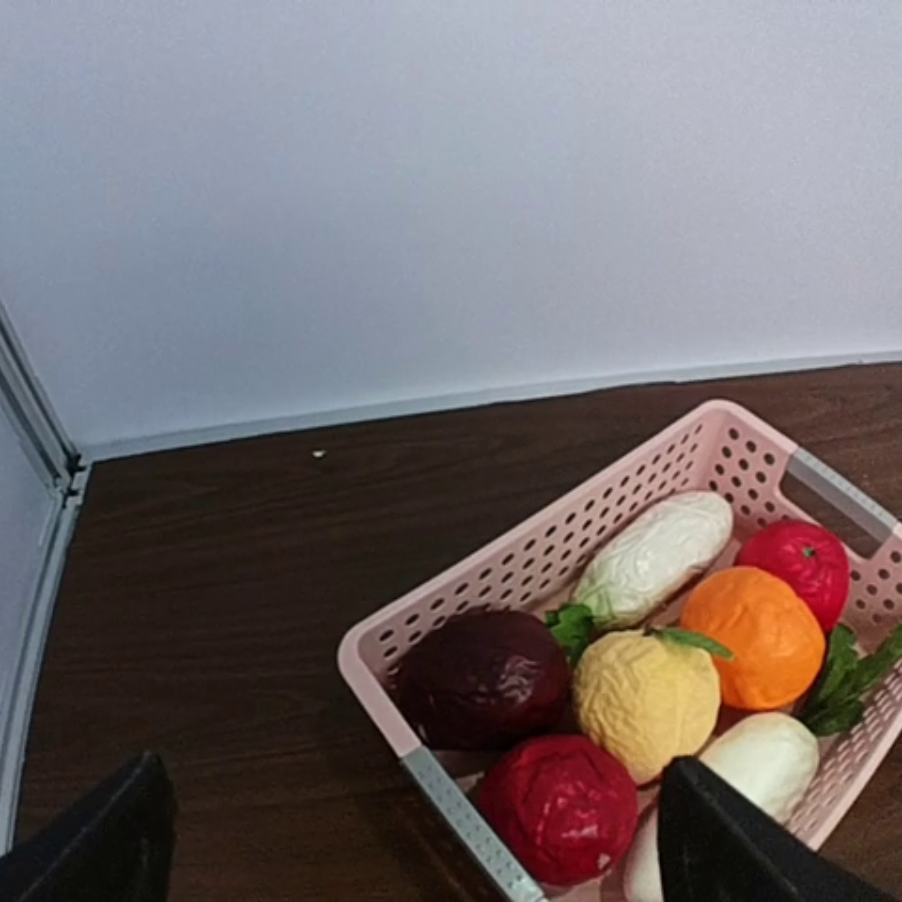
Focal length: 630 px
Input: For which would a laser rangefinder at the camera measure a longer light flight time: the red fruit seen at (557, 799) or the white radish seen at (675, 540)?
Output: the white radish
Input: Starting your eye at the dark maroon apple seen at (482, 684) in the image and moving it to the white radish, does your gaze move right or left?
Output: right
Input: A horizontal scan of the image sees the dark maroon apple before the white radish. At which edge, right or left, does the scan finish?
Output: right
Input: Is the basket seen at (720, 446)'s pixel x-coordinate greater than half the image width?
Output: yes
